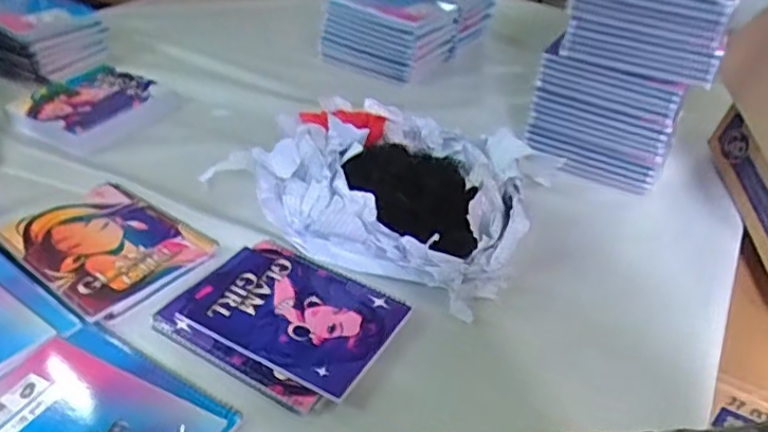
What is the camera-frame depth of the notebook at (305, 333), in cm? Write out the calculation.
Edges: (210, 272), (375, 359)
True span across the line of sight ≈ 19.6 cm
Span in the image = sqrt((375 - 210)^2 + (359 - 272)^2) = 187 px
Focal length ≈ 650 px
Distance = focal length * true span / span in the image = 650 * 19.6 / 187 = 68.1 cm
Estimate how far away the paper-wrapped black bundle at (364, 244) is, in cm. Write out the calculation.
Edges: (208, 168), (500, 288)
True span across the line of sight ≈ 39.8 cm
Span in the image = sqrt((500 - 208)^2 + (288 - 168)^2) = 316 px
Distance = focal length * true span / span in the image = 650 * 39.8 / 316 = 81.9 cm
